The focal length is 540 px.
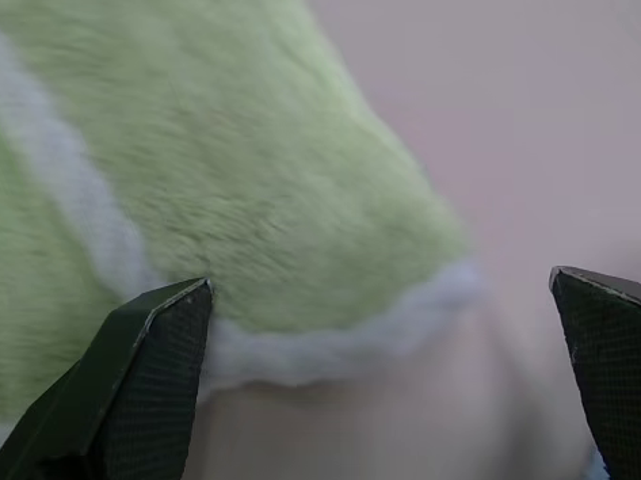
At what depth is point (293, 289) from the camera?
10.7cm

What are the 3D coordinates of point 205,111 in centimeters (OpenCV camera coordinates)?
(-2.3, -2.5, 10.8)

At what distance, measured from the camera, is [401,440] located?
0.381ft

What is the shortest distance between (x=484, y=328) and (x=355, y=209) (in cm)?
5.1

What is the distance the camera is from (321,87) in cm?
12.5

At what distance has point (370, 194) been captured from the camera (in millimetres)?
120

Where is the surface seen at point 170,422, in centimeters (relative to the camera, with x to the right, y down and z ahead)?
(-2.2, 2.7, 7.7)

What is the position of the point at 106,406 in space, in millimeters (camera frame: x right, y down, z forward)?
(-25, 19, 61)

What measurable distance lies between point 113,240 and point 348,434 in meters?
0.06

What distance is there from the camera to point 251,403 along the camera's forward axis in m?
0.10

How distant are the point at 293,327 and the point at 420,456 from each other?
0.04m

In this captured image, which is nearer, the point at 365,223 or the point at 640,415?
the point at 640,415

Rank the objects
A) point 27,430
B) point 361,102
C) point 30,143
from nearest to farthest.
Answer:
1. point 27,430
2. point 30,143
3. point 361,102

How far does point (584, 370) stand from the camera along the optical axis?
0.293 feet

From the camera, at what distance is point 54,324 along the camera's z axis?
8.8 cm

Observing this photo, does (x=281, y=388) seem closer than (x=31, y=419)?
No

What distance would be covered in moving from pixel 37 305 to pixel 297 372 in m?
0.05

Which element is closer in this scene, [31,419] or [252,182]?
[31,419]

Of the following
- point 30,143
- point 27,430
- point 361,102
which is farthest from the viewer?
point 361,102

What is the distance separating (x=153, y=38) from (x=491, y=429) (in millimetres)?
118

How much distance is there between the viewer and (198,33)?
0.11 m

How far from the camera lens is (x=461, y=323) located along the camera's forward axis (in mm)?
135

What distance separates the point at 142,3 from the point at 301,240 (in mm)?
56
